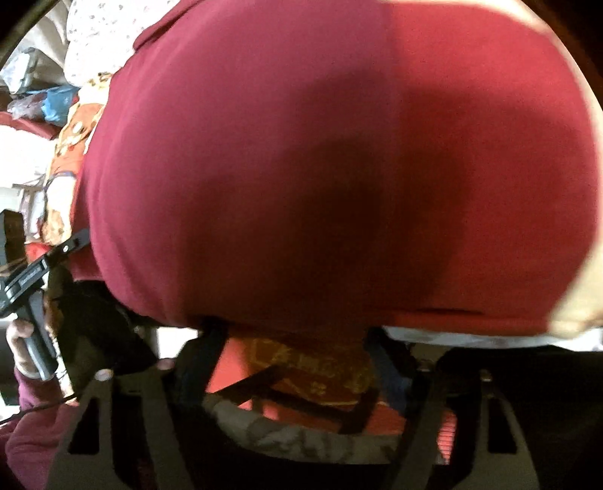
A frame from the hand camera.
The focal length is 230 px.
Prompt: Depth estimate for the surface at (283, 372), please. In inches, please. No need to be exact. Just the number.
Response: 20

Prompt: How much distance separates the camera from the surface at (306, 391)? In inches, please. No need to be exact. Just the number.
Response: 19

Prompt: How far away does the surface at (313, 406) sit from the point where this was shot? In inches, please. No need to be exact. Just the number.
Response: 15

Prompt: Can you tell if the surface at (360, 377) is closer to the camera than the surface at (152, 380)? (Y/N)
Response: N

